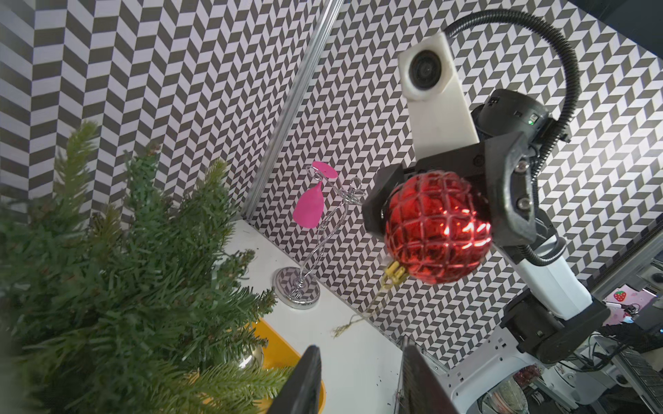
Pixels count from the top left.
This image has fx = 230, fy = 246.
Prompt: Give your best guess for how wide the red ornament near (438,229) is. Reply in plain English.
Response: From the image, the width of the red ornament near (438,229) is estimated at 4.6 centimeters.

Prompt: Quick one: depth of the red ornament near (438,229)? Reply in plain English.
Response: The camera is separated from the red ornament near (438,229) by 10.9 centimeters.

